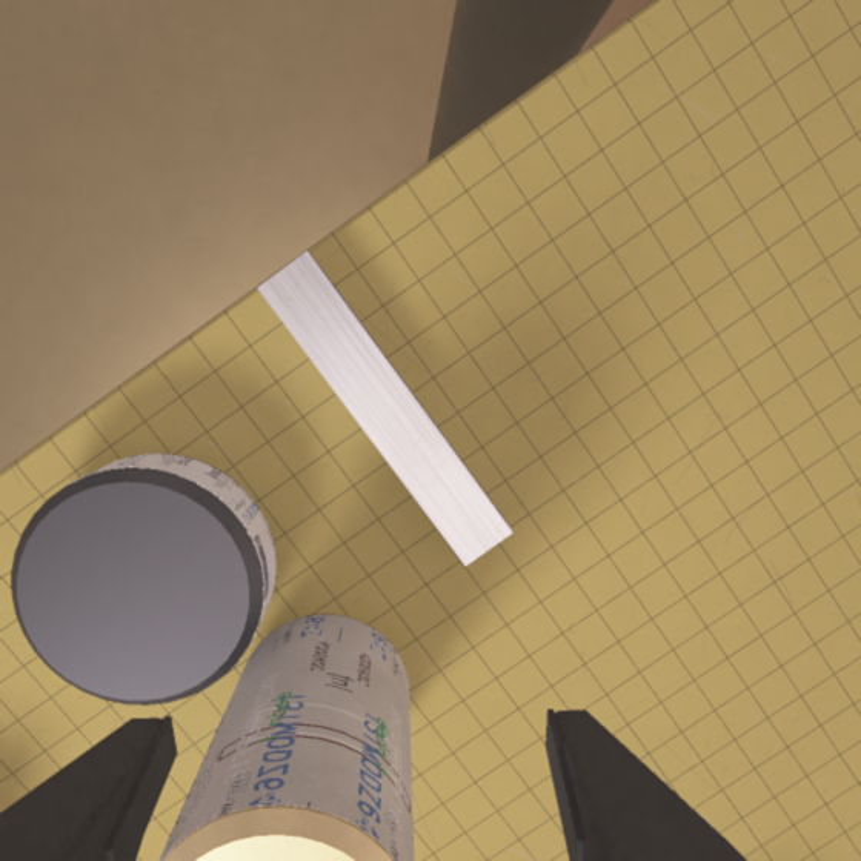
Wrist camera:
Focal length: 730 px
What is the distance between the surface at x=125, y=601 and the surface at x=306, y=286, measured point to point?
around 12.3 cm
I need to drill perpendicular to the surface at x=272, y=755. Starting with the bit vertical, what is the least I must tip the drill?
around 90°
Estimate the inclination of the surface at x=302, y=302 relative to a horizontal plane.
around 0°
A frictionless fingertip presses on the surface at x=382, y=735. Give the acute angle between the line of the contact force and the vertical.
around 90°
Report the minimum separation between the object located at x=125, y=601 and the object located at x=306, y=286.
around 5.0 cm
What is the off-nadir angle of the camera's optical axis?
around 9°
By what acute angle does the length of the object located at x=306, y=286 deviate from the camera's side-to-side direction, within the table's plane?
around 54°
